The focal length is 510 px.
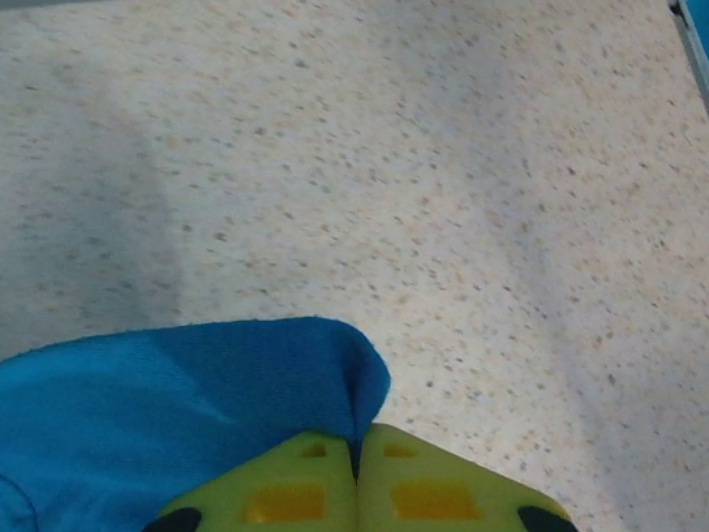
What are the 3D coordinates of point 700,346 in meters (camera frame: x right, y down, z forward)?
(0.177, 0.041, 0.260)

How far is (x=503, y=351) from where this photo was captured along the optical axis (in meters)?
0.237

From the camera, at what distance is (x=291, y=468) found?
74mm

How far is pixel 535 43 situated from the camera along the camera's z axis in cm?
27.1

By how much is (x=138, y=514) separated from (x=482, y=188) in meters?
0.199

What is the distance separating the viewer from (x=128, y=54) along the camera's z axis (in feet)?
0.737

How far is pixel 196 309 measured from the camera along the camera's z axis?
0.212 m

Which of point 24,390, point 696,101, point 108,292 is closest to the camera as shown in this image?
point 24,390

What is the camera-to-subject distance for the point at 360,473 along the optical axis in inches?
2.85

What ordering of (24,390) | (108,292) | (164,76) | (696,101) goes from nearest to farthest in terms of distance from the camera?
1. (24,390)
2. (108,292)
3. (164,76)
4. (696,101)

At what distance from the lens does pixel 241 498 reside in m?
0.067

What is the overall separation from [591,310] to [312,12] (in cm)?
20.0

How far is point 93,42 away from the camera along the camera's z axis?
0.222m

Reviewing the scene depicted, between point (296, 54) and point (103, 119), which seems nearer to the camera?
point (103, 119)

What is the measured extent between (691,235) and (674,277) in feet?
0.088

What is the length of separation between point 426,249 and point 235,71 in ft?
0.397

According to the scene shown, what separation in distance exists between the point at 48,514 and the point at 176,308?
84 mm

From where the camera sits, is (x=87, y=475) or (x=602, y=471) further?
(x=602, y=471)

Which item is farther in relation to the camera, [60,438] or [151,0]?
[151,0]

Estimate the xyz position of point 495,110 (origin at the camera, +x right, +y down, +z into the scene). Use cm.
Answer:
(7.2, -7.9, 25.9)

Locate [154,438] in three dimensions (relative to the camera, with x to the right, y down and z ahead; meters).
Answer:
(-0.064, 0.055, 0.161)

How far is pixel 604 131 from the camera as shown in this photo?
0.270 metres

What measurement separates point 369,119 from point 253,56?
0.201 feet
